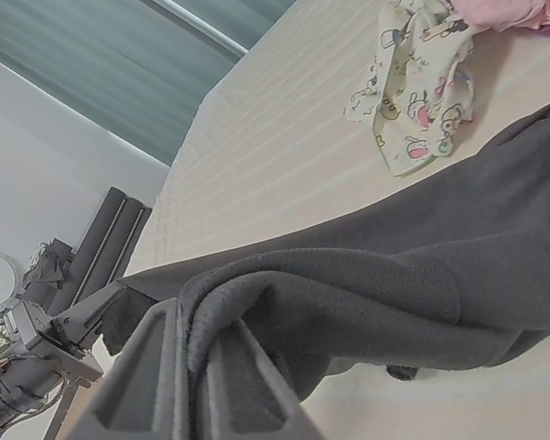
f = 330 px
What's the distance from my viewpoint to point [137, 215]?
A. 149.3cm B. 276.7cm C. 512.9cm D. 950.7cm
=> B
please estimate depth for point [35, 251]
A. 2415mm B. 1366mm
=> A
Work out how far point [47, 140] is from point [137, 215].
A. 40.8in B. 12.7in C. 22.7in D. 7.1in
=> A
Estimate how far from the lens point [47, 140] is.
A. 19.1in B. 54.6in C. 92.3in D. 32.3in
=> C
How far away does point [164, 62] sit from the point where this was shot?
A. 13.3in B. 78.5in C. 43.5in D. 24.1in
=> B
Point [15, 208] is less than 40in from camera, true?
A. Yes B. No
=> B
